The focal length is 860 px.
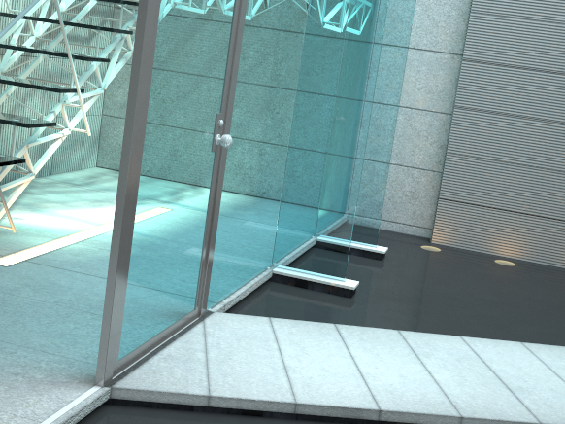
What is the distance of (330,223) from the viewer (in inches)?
166

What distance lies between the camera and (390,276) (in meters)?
4.73

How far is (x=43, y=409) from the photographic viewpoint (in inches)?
94.7

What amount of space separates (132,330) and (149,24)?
971 mm

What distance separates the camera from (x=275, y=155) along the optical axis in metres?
4.01

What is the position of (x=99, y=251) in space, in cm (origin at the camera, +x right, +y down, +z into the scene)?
(-88, 19, 415)

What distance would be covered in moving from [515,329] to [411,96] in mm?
2279

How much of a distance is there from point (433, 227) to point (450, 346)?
7.98ft

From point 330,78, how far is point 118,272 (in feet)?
6.23

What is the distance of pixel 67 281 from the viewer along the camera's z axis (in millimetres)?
3607

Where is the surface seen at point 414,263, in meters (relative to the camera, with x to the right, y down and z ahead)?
(0.79, 0.30, 5.15)

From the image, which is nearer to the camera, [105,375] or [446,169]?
[105,375]

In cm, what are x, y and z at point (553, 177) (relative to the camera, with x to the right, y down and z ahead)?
(175, -22, 553)

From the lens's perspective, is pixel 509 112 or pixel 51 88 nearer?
pixel 51 88

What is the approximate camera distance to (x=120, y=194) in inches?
98.4

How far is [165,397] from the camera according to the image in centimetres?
264

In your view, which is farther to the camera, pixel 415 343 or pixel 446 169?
pixel 446 169

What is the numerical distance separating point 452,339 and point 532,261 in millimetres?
2301

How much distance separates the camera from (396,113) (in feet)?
16.4

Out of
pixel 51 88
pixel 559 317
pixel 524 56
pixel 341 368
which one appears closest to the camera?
pixel 341 368

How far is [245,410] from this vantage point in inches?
106

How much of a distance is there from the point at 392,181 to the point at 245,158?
8.56ft

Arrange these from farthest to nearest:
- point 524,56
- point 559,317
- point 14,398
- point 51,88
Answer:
point 524,56, point 559,317, point 51,88, point 14,398
